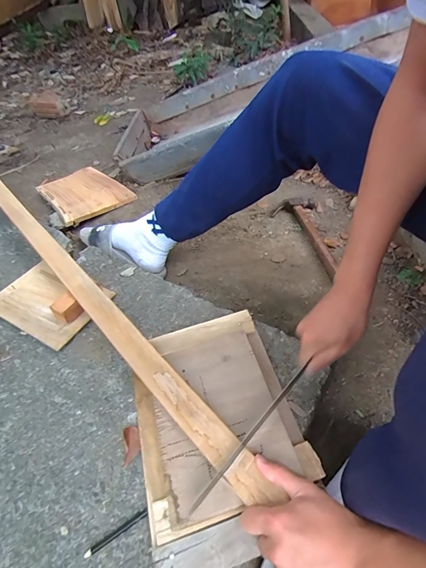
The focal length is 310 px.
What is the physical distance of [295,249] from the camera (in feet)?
2.58

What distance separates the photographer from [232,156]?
22.46 inches

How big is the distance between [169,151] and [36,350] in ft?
2.15

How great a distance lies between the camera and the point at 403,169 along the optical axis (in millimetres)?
366

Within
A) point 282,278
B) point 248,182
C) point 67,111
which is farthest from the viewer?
point 67,111

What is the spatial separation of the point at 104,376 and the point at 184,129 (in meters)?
1.03

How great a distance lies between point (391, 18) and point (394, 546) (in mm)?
1271

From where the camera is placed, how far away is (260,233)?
842 mm

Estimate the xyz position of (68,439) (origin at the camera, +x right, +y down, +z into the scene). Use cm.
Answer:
(-21.2, 22.9, 46.2)

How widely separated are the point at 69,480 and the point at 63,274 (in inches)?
13.18

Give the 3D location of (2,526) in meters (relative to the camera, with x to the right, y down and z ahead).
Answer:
(-0.267, 0.308, 0.399)

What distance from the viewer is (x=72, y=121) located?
5.424ft

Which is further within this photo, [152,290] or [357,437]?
[152,290]

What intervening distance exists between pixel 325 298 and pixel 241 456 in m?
0.23

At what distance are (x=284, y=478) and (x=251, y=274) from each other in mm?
475

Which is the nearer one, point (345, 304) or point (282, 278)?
point (345, 304)

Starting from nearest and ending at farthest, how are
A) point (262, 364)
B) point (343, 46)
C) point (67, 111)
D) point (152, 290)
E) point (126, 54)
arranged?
1. point (262, 364)
2. point (152, 290)
3. point (343, 46)
4. point (67, 111)
5. point (126, 54)

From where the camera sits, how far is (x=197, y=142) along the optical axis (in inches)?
36.65

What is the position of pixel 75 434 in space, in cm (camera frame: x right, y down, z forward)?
(-20.4, 22.3, 46.6)

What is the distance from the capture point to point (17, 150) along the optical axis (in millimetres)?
1554

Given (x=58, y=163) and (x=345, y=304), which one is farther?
(x=58, y=163)

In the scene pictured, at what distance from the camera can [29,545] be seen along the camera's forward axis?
1.254 feet

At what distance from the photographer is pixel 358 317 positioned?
411 millimetres
